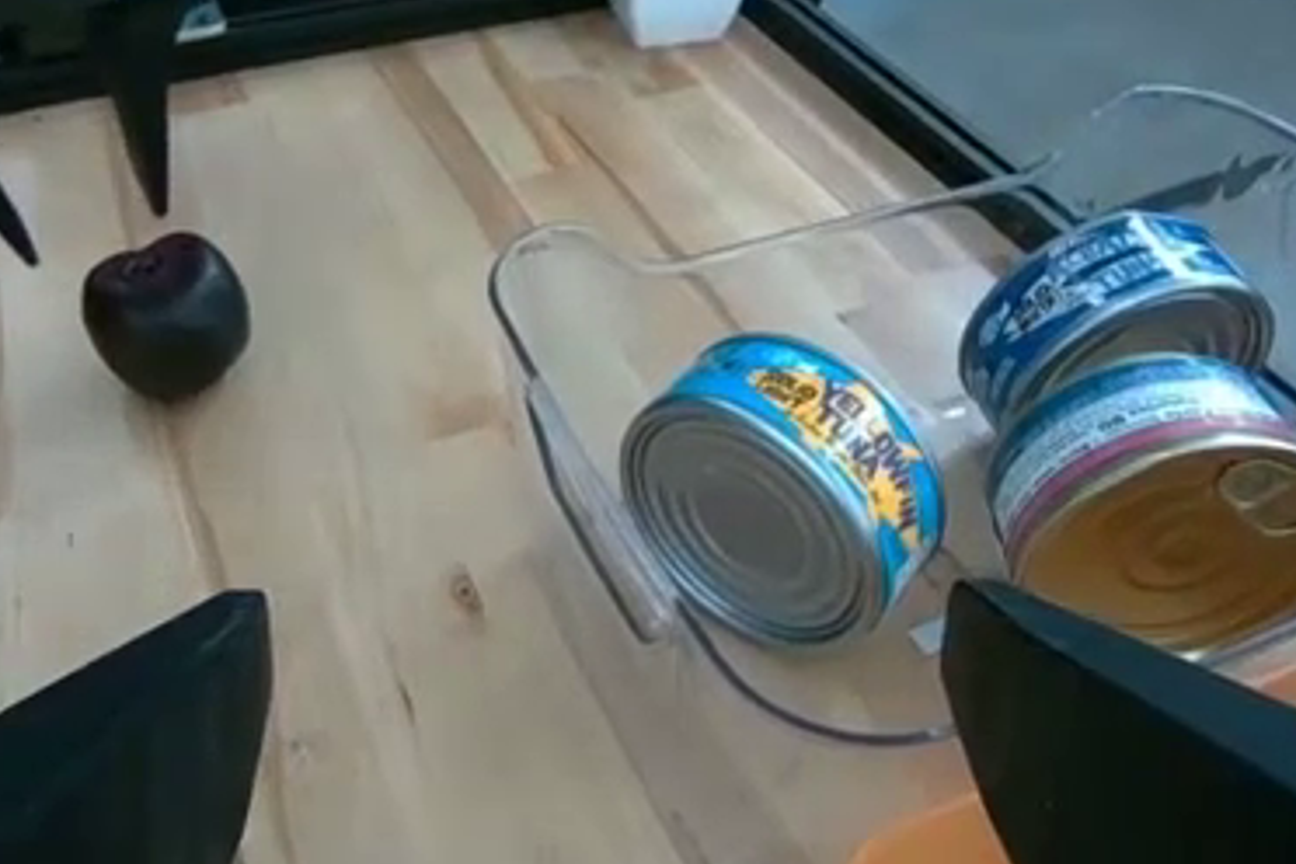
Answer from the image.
Input: How far should the jaws open to grab the black round fruit at (x=165, y=294)? Answer in a sentence.
Output: Width-wise, the black round fruit at (x=165, y=294) comes in at 5 centimetres.
Input: Tell me the distance between the camera and the black round fruit at (x=165, y=294). Answer in a sentence.
Output: The camera is separated from the black round fruit at (x=165, y=294) by 38 centimetres.
